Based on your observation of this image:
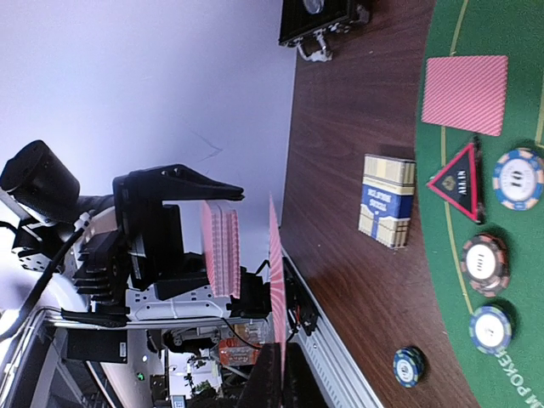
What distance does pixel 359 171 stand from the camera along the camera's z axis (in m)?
0.363

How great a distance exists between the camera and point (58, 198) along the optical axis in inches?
7.88

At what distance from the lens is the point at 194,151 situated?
630 millimetres

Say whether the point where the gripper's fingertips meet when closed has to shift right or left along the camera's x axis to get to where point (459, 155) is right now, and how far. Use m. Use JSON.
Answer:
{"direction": "right", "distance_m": 0.144}

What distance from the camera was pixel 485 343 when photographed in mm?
162

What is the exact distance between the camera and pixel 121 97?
53.7 cm

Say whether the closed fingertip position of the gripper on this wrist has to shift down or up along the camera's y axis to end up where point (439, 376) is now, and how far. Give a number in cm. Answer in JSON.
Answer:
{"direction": "down", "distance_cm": 11.7}

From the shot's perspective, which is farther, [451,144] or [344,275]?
[344,275]

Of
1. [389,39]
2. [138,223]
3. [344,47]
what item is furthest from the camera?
[344,47]

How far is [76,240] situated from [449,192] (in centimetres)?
27.9

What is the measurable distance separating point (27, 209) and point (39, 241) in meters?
0.059

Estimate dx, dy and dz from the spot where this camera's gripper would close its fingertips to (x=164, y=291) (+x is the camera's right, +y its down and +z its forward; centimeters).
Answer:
(-9.4, 1.9, 12.7)

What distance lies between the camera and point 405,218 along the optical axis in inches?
10.70

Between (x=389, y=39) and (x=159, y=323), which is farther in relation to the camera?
(x=159, y=323)

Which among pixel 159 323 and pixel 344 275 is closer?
pixel 344 275

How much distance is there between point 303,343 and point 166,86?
0.618 m

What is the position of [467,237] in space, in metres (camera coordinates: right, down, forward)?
(0.158, 0.030, 0.202)

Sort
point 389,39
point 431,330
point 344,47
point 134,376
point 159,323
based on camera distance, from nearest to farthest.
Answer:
point 431,330, point 389,39, point 344,47, point 159,323, point 134,376

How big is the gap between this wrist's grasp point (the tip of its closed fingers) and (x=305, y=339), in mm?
503

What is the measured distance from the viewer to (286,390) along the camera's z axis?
0.068 m

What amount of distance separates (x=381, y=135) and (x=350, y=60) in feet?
0.430

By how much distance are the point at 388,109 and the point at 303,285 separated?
386 millimetres

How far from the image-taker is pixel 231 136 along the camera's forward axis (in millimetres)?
634

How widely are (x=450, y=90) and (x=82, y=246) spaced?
30.5 cm

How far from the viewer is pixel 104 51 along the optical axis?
1.588 feet

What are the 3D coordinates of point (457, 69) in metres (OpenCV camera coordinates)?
(0.155, -0.113, 0.194)

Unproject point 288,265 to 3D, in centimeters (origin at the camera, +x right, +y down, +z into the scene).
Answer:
(2.7, 14.1, 63.0)
